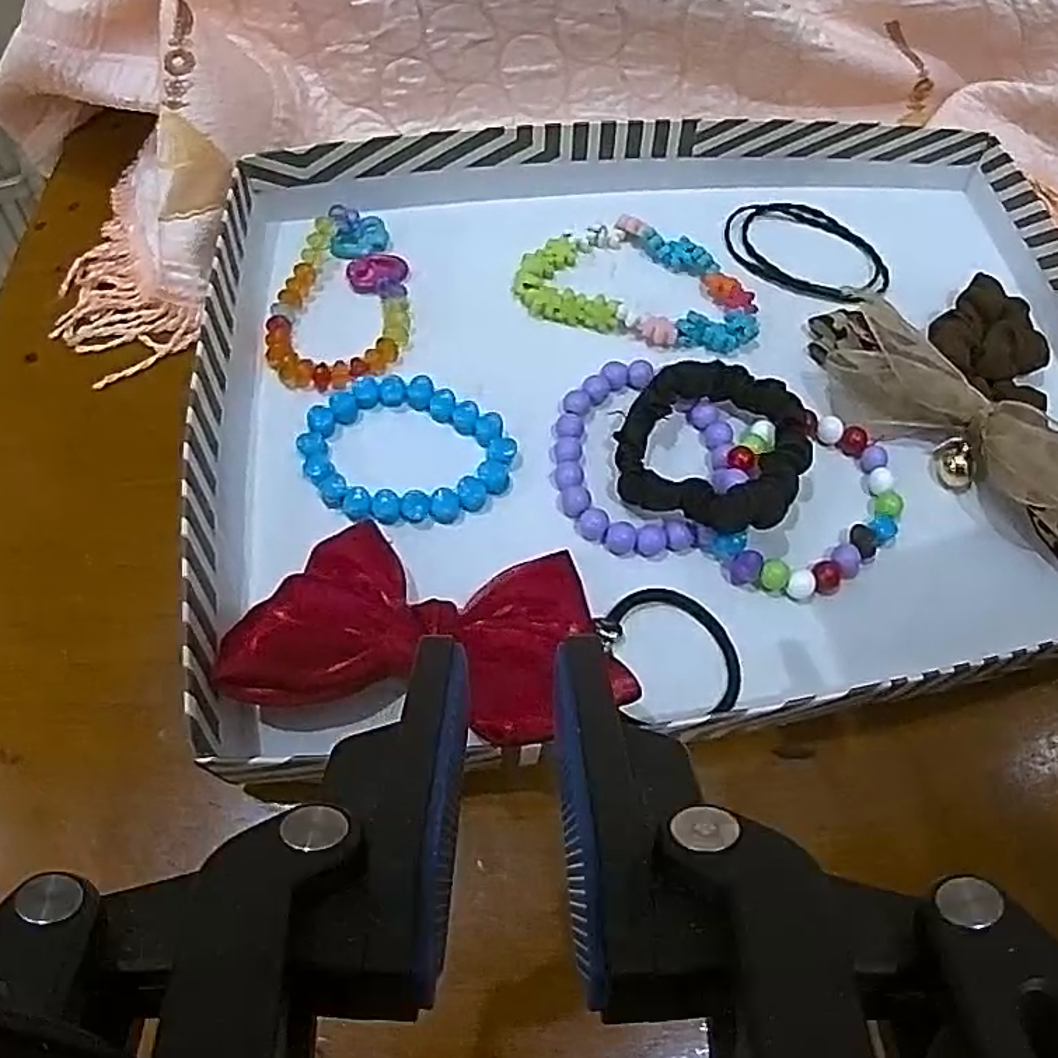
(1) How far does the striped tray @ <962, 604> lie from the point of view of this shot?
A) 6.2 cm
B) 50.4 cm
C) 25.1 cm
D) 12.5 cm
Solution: C
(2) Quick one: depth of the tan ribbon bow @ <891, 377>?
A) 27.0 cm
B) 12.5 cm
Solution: A
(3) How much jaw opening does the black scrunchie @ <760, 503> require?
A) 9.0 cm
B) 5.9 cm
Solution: B
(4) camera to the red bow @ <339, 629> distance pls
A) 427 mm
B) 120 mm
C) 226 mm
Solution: C
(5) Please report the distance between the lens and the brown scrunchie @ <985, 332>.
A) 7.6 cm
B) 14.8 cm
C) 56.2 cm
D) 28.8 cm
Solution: D
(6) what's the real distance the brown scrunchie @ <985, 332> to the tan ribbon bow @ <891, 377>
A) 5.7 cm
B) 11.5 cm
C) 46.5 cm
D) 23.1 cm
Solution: A
